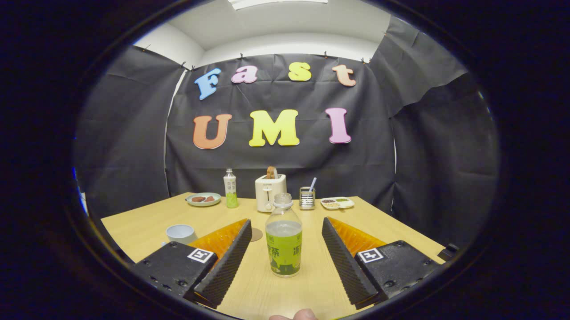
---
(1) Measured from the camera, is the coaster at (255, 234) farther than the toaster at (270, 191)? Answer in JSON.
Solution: {"result": false}
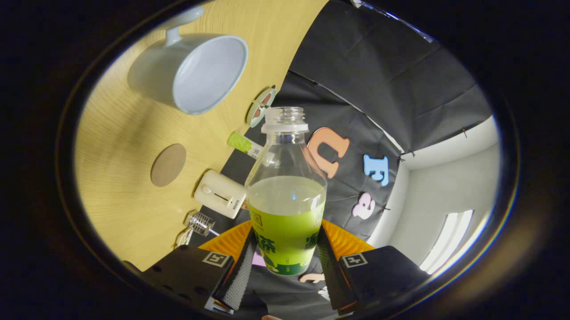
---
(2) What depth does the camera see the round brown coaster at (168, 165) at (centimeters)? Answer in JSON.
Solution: {"result_cm": 23.3}
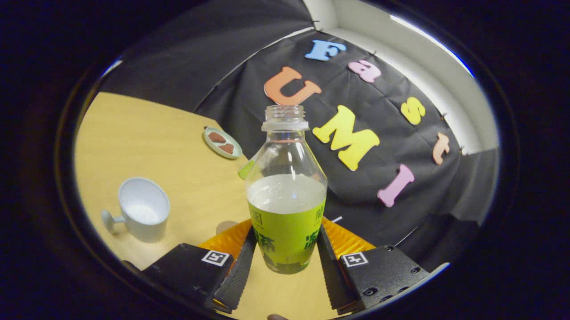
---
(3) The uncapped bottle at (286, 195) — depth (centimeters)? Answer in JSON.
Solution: {"result_cm": 8.7}
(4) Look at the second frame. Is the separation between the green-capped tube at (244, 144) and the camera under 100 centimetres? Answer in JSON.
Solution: {"result": true}
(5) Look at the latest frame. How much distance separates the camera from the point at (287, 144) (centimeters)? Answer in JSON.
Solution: {"result_cm": 9.4}
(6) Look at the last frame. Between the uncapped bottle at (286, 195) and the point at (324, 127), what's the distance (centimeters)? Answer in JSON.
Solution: {"result_cm": 72.7}
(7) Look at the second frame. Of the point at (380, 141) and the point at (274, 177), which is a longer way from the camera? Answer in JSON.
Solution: {"result": "point at (380, 141)"}
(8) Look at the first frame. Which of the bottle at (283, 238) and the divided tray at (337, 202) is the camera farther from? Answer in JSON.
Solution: {"result": "divided tray"}
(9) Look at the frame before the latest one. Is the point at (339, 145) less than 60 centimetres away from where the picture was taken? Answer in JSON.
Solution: {"result": false}
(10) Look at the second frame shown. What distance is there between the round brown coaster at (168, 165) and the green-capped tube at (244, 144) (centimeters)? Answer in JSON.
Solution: {"result_cm": 28.2}
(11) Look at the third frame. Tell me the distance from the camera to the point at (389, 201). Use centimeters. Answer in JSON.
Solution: {"result_cm": 66.9}
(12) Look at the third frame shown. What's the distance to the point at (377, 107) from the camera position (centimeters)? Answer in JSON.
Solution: {"result_cm": 69.9}
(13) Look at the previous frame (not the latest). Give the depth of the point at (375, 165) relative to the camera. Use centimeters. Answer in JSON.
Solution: {"result_cm": 104.6}
